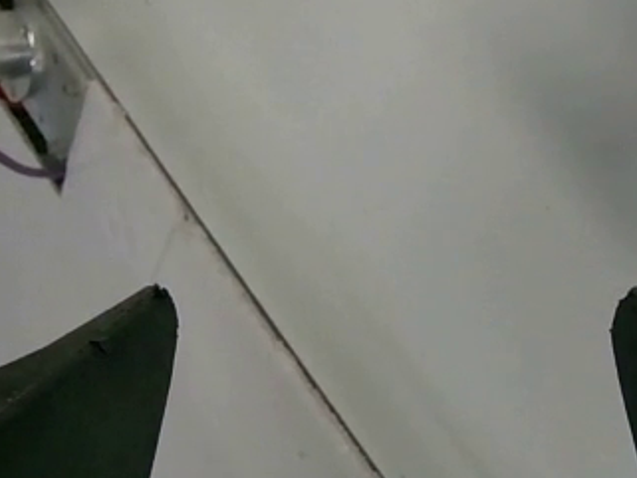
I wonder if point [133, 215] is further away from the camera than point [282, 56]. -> yes
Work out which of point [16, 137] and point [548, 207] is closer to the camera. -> point [548, 207]
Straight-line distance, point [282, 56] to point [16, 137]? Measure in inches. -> 13.7 inches
